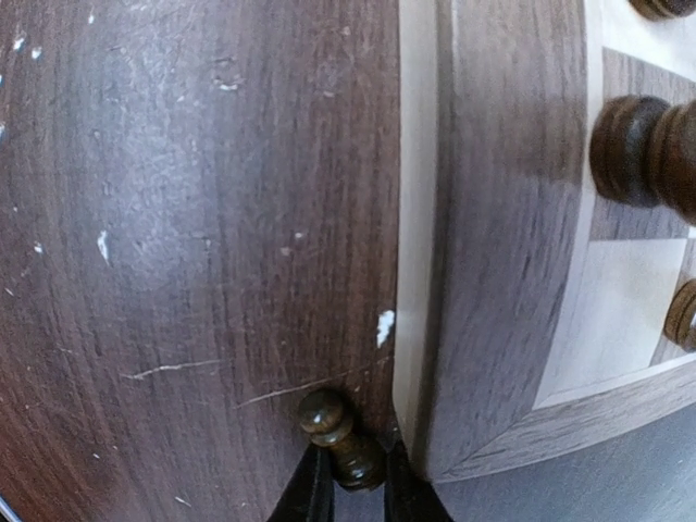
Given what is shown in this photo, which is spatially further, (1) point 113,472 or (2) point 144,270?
(1) point 113,472

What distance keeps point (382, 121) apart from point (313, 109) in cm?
1.3

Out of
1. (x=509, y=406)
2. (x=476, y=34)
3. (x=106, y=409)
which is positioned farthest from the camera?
(x=106, y=409)

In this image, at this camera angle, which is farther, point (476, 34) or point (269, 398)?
point (269, 398)

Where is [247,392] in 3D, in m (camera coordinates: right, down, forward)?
(-0.025, 0.032, 0.083)

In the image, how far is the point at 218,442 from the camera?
88mm

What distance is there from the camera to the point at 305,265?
0.073 m

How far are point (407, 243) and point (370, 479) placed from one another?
0.191ft

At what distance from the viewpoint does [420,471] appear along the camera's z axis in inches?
2.64

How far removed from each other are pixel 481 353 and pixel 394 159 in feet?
0.126

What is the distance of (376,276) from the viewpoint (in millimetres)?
76

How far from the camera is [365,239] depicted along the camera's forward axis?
7.3 cm

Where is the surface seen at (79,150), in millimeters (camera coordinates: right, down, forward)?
(-56, -22, 60)

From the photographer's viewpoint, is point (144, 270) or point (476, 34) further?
point (144, 270)

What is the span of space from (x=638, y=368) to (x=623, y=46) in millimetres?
65

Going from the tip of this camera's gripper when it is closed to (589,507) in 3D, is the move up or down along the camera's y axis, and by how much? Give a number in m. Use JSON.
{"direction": "down", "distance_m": 0.074}

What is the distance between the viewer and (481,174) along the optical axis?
0.150 feet

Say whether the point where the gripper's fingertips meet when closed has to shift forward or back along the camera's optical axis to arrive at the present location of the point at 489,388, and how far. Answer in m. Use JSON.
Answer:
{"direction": "back", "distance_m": 0.034}

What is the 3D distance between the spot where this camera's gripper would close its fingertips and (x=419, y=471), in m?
0.029

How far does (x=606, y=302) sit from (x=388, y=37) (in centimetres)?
6.2

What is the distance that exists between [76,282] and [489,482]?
0.139m

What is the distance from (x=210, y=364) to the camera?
7.9 cm

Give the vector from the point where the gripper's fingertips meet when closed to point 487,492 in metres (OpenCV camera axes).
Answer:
(0.047, 0.030, 0.018)

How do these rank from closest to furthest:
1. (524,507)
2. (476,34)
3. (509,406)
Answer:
(476,34)
(509,406)
(524,507)

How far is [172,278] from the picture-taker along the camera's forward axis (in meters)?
0.071

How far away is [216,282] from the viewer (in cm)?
7.3

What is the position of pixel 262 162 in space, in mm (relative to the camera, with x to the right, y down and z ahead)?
(-17, -18, 66)
